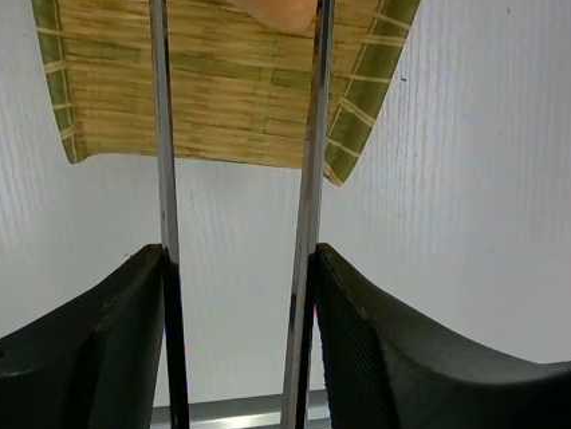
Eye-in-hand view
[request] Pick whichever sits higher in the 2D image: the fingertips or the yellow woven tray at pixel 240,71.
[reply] The yellow woven tray at pixel 240,71.
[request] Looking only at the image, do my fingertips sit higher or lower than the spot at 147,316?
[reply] Higher.
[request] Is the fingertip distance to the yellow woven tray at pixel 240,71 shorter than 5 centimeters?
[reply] Nope.
